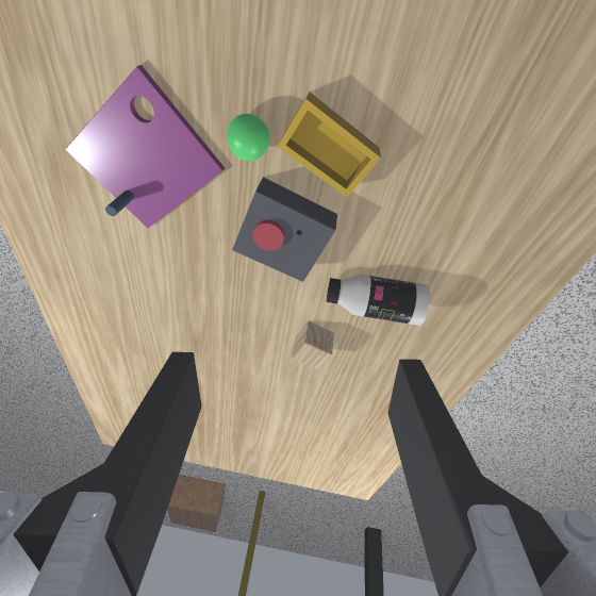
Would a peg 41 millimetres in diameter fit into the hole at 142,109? no
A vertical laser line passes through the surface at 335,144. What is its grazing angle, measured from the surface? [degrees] 90
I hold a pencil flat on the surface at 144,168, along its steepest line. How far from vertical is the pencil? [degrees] 90
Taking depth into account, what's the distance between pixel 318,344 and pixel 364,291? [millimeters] 117
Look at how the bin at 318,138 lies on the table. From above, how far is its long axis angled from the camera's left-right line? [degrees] 33
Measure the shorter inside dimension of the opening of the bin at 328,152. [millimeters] 35
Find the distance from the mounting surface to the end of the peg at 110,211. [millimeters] 38
